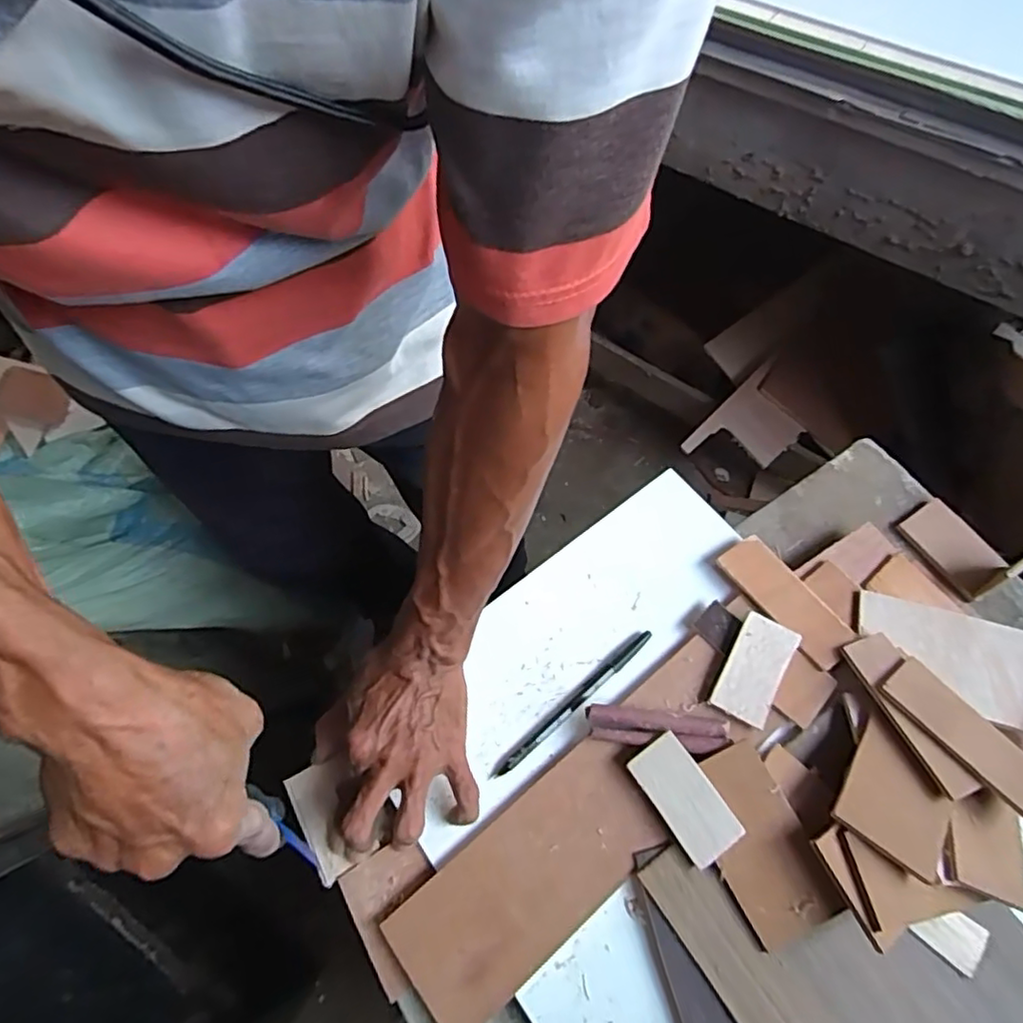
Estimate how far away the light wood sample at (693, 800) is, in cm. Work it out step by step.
Opposite edges: (648, 745), (725, 853)
True size ≈ 8.9 cm
Size in the image = √((725 - 648)² + (853 - 745)²) = 133 px
Focal length ≈ 630 px
Depth = focal length × true size / size in the image = 630 × 8.9 / 133 = 42.2 cm
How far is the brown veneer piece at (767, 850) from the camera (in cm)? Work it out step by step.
Opposite edges: (710, 758), (807, 935)
True size ≈ 13.1 cm
Size in the image = √((807 - 710)² + (935 - 758)²) = 202 px
Depth = focal length × true size / size in the image = 630 × 13.1 / 202 = 40.9 cm
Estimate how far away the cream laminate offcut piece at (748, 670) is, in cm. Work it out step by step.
Opposite edges: (777, 623), (733, 718)
True size ≈ 7.6 cm
Size in the image = √((777 - 733)² + (718 - 623)²) = 105 px
Depth = focal length × true size / size in the image = 630 × 7.6 / 105 = 45.6 cm
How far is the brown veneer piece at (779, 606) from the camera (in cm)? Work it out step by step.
Opposite edges: (727, 548), (840, 657)
True size ≈ 12.1 cm
Size in the image = √((840 - 727)² + (657 - 548)²) = 157 px
Depth = focal length × true size / size in the image = 630 × 12.1 / 157 = 48.6 cm
